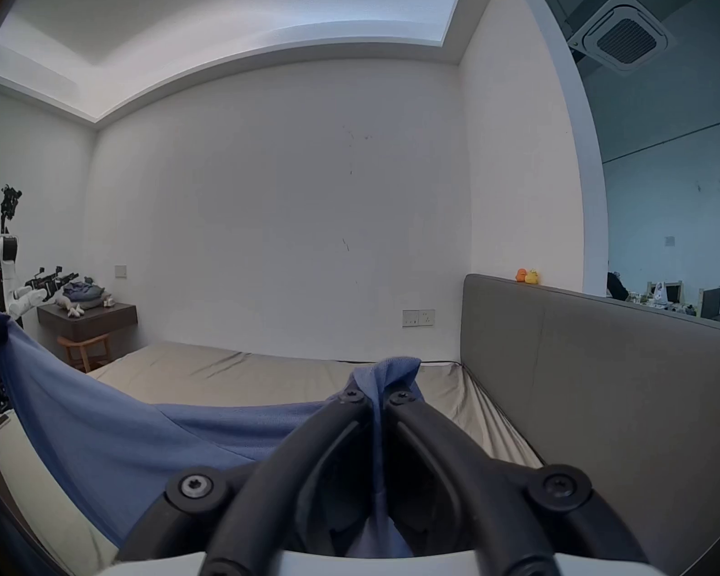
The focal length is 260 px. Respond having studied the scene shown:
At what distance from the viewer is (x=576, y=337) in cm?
45.0

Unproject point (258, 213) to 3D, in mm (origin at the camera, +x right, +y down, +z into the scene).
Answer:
(-579, -411, 1348)

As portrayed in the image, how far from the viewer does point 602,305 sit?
1.255 feet

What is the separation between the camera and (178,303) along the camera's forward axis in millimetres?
1439

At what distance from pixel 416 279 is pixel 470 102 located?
1070 mm

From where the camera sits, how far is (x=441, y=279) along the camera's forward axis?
4.398ft

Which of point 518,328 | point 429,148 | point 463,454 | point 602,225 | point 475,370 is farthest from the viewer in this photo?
point 429,148

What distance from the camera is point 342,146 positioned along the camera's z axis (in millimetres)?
1283

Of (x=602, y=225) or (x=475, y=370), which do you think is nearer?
(x=602, y=225)

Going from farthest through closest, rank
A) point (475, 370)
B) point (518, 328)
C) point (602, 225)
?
point (475, 370) > point (518, 328) > point (602, 225)

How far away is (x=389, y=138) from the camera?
1.264 m

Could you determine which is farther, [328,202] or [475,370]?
[328,202]

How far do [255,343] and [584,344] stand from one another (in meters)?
1.525

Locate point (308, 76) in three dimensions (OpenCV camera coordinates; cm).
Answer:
(-34.8, -130.9, 122.7)

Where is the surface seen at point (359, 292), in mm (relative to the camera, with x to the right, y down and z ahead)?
(-2, 22, 1374)

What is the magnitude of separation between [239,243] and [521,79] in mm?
1579

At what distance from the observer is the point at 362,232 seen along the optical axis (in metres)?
1.337

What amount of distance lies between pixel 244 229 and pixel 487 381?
4.787 ft

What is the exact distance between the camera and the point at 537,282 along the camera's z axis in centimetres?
71.1

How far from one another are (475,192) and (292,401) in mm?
1338

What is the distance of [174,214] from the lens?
1.365 metres

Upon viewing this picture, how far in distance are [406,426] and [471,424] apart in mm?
932

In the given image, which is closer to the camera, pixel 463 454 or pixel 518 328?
pixel 463 454
